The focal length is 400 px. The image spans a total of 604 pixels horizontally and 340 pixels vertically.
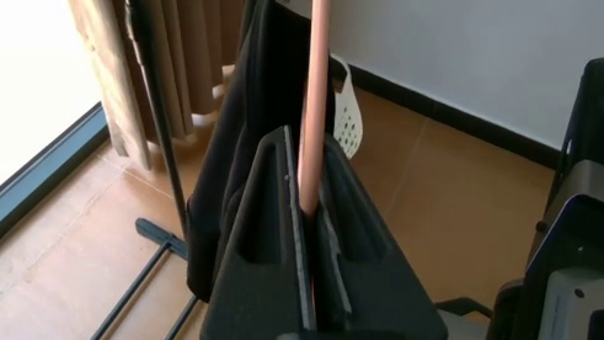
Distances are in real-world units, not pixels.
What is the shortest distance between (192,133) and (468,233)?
1.005 metres

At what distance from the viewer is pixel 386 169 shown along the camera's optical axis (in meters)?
1.460

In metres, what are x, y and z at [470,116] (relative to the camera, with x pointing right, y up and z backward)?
(0.631, 0.204, -1.548)

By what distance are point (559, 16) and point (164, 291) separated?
4.576 ft

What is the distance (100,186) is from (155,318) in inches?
19.58

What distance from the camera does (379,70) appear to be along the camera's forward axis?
162.9cm

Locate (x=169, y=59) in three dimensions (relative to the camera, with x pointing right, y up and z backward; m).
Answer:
(-0.363, 0.301, -1.051)

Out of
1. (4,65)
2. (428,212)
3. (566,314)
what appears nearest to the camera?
(566,314)

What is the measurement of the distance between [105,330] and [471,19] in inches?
56.88

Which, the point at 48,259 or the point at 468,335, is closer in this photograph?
the point at 468,335

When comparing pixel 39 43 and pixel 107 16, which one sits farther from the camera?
pixel 39 43

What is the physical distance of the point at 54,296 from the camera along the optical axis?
1056 millimetres

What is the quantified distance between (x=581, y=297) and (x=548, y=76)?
1197mm

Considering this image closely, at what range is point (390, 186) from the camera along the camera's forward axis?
141.6 centimetres

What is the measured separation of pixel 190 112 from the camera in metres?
1.319

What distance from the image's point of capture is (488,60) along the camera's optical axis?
1399 millimetres

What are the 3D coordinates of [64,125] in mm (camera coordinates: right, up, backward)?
(-829, 157, -1316)

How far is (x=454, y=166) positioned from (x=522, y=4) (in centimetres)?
56.7

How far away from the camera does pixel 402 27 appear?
1459mm

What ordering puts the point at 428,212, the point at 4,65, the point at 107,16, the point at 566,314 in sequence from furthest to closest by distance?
the point at 428,212, the point at 4,65, the point at 107,16, the point at 566,314

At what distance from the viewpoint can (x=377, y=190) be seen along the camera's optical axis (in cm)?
139.8

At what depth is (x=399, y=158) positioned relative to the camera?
4.920 ft

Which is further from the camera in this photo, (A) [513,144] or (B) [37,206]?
(A) [513,144]
